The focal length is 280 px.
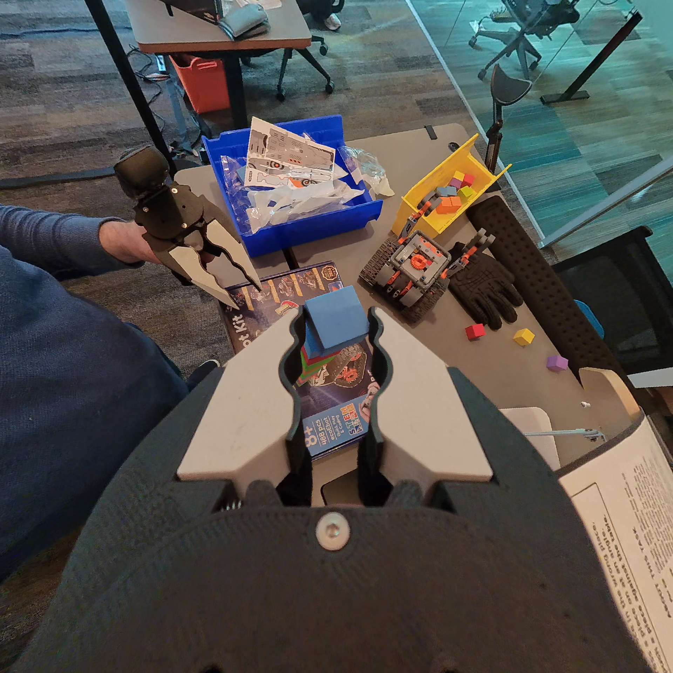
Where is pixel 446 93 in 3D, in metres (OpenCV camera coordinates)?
(0.922, -2.030, 2.361)

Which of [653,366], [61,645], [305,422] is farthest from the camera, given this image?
[653,366]

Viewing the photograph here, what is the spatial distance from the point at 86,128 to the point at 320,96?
154.6 cm

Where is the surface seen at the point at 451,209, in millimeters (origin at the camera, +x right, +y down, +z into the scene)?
(276, -305, 676)

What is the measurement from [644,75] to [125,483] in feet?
17.087

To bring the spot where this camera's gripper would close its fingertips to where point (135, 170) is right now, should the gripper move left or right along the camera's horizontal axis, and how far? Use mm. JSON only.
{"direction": "left", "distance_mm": 185}

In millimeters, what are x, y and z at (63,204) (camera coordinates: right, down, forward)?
(-1537, -746, 1592)

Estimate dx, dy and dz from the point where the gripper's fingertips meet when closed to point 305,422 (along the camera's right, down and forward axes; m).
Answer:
(-0.051, 0.155, 0.308)

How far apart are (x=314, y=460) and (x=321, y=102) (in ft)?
8.238

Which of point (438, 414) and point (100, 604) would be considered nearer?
point (100, 604)

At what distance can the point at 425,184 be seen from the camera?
0.604 meters

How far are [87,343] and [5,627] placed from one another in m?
1.766

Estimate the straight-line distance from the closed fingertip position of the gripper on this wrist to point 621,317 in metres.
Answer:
1.279

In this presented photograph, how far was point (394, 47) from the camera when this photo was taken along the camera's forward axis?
2.387 meters

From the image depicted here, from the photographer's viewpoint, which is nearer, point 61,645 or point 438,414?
point 61,645

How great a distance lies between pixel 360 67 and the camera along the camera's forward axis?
2255mm

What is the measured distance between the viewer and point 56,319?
0.997 feet

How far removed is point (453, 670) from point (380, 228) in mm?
684

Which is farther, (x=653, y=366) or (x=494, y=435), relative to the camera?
(x=653, y=366)

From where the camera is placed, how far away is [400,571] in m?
0.045

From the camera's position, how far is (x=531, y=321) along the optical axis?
2.157 feet

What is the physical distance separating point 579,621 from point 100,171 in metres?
2.399

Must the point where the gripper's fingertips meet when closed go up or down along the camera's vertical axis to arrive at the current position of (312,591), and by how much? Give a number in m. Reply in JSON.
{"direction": "down", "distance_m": 0.053}

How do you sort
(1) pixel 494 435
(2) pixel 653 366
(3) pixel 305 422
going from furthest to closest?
1. (2) pixel 653 366
2. (3) pixel 305 422
3. (1) pixel 494 435

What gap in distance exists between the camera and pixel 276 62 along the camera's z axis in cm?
210.9

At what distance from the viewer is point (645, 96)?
2889 millimetres

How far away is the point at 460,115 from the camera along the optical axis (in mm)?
2329
